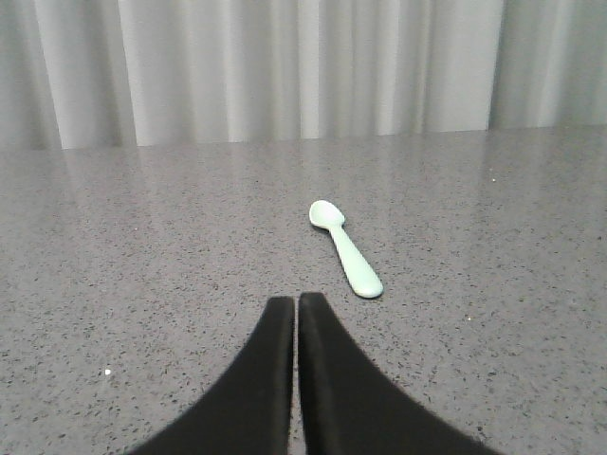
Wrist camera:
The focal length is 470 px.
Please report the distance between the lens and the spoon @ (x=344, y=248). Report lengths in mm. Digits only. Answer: 389
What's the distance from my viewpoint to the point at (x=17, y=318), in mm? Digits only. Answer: 329
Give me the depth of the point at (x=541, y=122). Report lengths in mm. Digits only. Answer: 792
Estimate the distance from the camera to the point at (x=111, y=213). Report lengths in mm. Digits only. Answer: 495
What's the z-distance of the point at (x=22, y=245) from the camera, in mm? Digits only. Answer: 436
